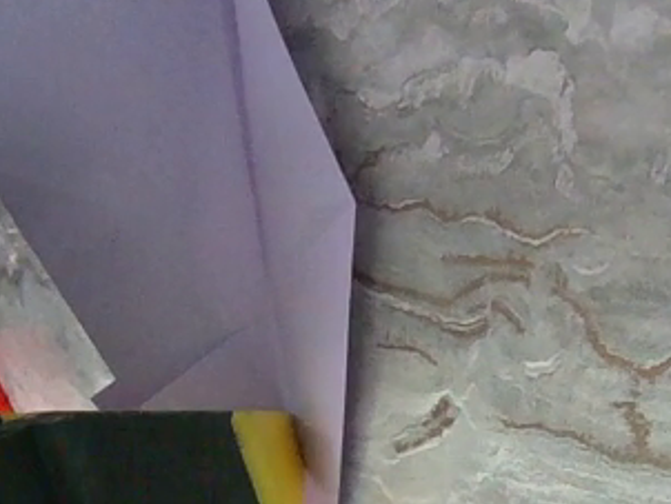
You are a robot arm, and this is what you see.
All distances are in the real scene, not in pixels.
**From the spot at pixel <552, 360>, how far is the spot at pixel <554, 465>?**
About 1.9cm, straight-line.

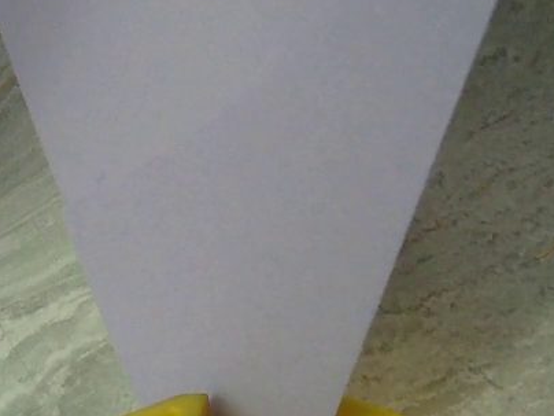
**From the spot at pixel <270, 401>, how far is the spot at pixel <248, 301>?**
About 1.7cm, straight-line.

